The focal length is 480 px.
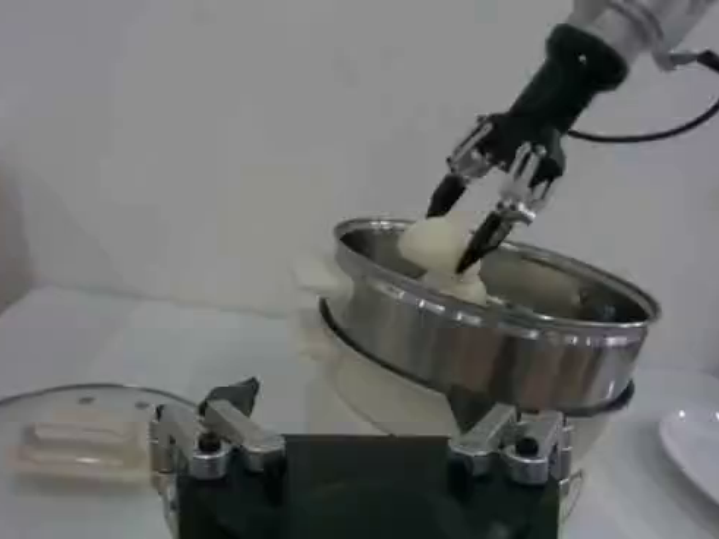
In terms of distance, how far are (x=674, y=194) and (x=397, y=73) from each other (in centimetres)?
47.6

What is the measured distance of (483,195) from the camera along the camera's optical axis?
29.47 inches

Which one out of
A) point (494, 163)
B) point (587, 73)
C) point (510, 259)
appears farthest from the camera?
point (510, 259)

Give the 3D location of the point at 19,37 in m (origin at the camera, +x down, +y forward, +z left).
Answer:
(-0.307, 0.609, 0.450)

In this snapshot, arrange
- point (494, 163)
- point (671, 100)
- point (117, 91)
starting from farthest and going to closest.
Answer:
point (671, 100), point (117, 91), point (494, 163)

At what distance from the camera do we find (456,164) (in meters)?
0.44

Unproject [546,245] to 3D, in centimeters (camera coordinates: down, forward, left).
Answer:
(-3.9, 78.9, -29.8)

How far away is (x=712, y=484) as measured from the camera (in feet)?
1.82

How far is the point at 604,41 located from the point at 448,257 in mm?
193

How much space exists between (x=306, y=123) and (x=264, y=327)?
30.9 centimetres

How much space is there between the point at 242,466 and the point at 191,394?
466 millimetres

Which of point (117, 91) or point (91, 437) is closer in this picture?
point (91, 437)

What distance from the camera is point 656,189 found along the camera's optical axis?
0.77 meters

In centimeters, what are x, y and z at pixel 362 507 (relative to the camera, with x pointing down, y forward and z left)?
(5.2, 10.5, -0.1)

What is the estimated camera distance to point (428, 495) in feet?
0.36

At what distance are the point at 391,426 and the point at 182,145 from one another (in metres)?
0.51

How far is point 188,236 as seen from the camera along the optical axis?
72.6 cm

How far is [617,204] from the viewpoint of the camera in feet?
2.54

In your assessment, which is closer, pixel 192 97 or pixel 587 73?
pixel 587 73

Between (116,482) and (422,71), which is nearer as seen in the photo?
(116,482)

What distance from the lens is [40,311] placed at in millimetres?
648

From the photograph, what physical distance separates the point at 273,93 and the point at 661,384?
76.5 cm

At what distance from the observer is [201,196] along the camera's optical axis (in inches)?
27.79
